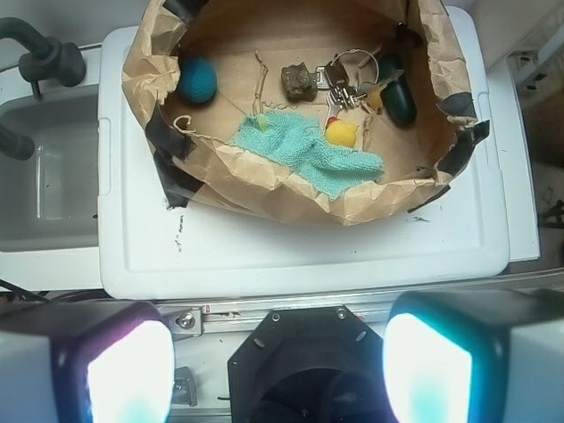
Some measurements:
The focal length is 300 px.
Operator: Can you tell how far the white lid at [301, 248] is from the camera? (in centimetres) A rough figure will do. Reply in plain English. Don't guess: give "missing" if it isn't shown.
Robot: That's 28 cm.
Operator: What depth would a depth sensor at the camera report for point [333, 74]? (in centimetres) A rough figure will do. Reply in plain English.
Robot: About 30 cm.
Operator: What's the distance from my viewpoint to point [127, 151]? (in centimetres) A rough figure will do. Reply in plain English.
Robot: About 29 cm from the camera.
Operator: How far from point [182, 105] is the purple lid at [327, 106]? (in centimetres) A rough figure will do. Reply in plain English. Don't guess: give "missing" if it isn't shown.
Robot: missing
